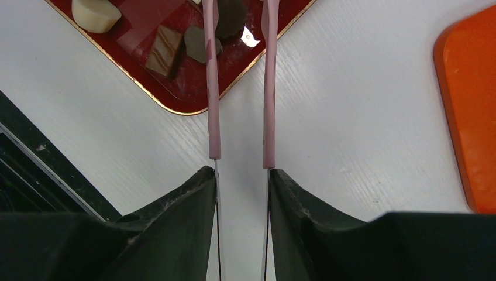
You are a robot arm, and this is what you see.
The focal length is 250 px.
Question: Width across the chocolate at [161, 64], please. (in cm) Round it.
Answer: Approximately 2 centimetres.

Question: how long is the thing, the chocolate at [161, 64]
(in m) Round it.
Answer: Approximately 0.03 metres.

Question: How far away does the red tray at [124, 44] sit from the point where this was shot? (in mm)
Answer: Approximately 190 millimetres.

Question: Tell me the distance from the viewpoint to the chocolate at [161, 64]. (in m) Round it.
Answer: Approximately 0.18 metres.

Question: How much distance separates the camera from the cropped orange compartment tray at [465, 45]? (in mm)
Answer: Approximately 199 millimetres.

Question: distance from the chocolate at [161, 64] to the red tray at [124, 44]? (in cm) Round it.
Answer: Approximately 4 centimetres.

